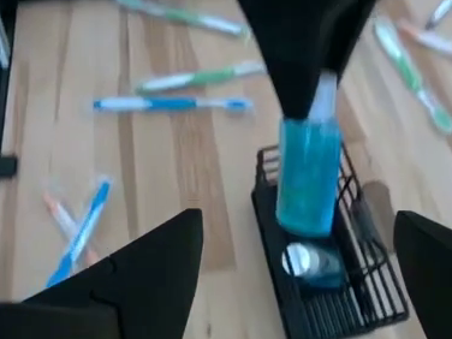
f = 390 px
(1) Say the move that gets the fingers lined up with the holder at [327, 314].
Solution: right by 48mm, down by 202mm
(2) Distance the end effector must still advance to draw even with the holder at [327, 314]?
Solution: 188mm
